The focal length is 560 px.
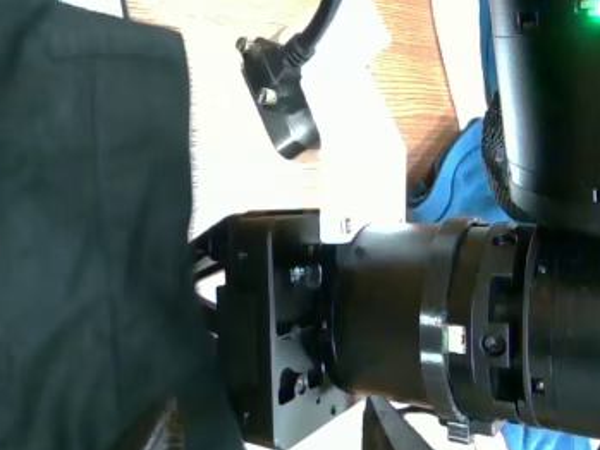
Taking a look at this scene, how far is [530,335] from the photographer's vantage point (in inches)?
5.29

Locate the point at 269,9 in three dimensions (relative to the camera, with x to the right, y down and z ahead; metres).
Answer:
(-0.017, -0.117, 0.303)

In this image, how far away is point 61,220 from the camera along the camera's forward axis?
213mm

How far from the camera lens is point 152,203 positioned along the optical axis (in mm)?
239

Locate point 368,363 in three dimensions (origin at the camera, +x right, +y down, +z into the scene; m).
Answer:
(0.019, 0.039, 0.159)

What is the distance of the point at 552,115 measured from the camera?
111mm

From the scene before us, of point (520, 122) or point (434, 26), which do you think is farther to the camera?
point (434, 26)

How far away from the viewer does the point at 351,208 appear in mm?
176

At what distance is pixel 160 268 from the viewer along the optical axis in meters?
0.23

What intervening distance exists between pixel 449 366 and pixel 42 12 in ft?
0.64

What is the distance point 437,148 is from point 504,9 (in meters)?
0.31

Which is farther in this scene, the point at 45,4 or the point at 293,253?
the point at 45,4

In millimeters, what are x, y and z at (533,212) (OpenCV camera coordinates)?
(51, -3, 124)

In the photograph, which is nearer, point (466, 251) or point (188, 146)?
point (466, 251)

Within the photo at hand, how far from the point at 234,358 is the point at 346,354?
0.107 feet

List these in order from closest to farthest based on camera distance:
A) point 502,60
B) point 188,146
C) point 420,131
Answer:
point 502,60, point 188,146, point 420,131

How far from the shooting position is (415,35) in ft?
1.33

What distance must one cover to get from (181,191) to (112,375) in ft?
0.28

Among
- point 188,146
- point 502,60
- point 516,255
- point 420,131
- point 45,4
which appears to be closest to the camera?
point 502,60

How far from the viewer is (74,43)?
0.22 metres

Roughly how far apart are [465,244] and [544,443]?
422mm

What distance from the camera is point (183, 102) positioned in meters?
0.26

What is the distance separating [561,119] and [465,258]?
50mm
